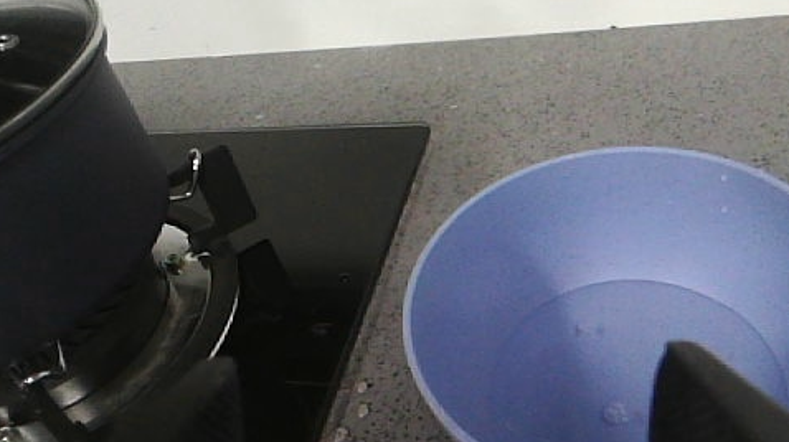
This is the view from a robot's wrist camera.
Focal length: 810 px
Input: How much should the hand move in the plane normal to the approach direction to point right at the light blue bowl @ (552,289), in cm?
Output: right by 4.5, down by 8.7
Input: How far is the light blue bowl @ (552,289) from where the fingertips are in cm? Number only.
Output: 22.5
